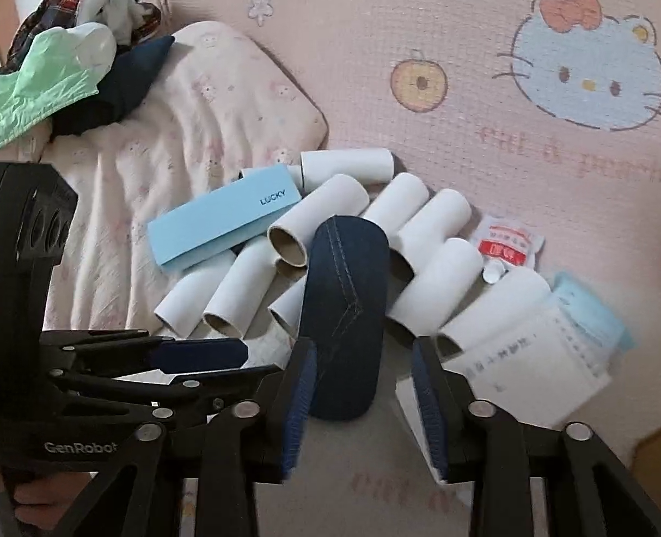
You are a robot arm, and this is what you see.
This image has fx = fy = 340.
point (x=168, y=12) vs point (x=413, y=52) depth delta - 0.161 m.
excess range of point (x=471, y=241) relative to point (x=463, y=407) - 0.230 m.
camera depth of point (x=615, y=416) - 0.170 m.
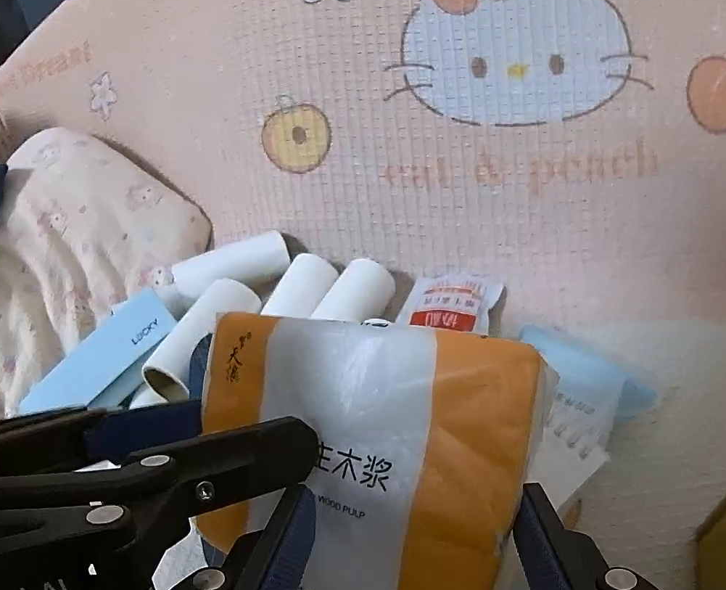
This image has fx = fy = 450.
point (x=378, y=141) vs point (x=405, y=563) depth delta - 0.285 m.
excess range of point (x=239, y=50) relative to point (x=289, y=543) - 0.285 m.
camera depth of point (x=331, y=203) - 0.433 m.
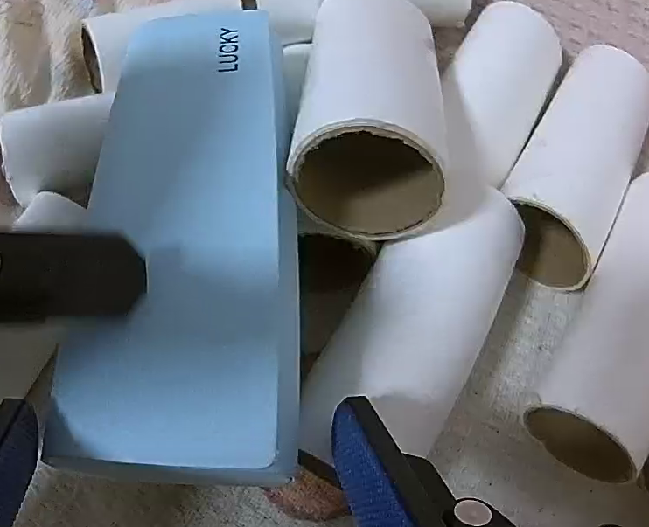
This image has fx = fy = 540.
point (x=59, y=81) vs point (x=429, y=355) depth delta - 0.044 m.
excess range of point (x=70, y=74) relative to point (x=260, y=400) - 0.091 m.
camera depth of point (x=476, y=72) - 0.190 m.
